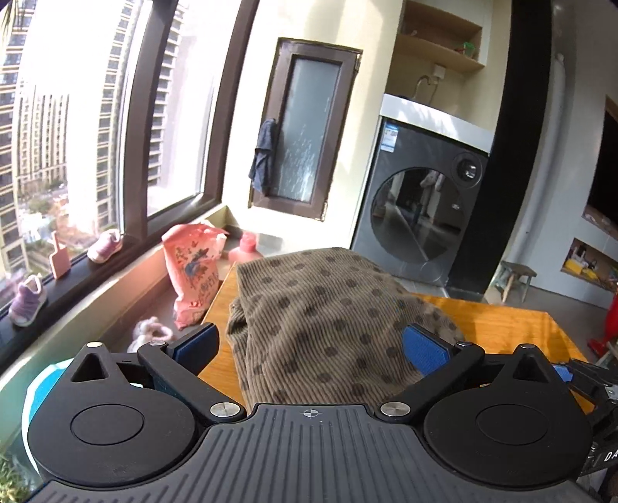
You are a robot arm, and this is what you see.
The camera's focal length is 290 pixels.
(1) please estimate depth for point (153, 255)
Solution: approx. 0.92 m
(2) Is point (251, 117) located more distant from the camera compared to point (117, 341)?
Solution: yes
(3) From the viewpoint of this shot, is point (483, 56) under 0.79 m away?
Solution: no
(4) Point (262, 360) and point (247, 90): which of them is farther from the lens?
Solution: point (247, 90)
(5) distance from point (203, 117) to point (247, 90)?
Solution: approx. 0.27 m
